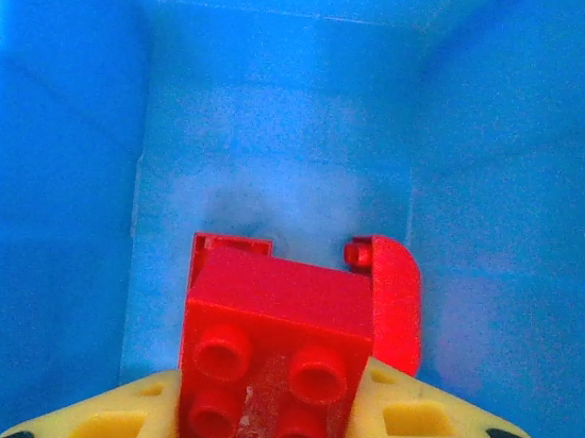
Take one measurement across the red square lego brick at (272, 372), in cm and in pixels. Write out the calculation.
Physical span ≈ 3.0 cm
Edges: (181, 361), (358, 383)
Span in the image = √((358 - 181)² + (383 - 361)²) = 178 px
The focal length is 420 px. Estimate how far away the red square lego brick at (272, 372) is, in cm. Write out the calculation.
Depth = focal length · physical span / span in the image = 420 · 3.0 / 178 = 7.1 cm
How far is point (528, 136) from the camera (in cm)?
11.8
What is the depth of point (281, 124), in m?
0.19
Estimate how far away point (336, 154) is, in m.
0.19
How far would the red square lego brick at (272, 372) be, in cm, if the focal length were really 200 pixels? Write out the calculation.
Depth = focal length · physical span / span in the image = 200 · 3.0 / 178 = 3.4 cm
